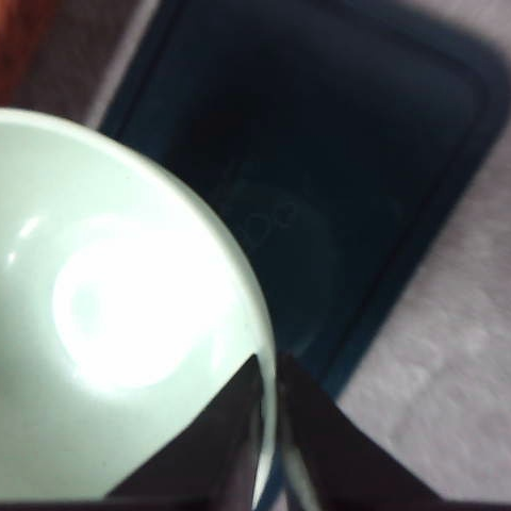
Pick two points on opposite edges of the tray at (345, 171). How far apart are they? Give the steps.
Real size ≈ 15.8 cm
Edge pixels: (138, 51), (436, 235)
Size in the image = sqrt((436 - 138)^2 + (235 - 51)^2) = 350 px
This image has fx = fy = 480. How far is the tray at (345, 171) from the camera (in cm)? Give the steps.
Distance = focal length * real size / size in the image = 480 * 15.8 / 350 = 21.7 cm
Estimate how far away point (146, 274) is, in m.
0.161
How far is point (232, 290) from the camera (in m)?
0.146
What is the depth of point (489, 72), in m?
0.195
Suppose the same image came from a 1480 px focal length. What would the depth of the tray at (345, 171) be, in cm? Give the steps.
Distance = focal length * real size / size in the image = 1480 * 15.8 / 350 = 66.8 cm
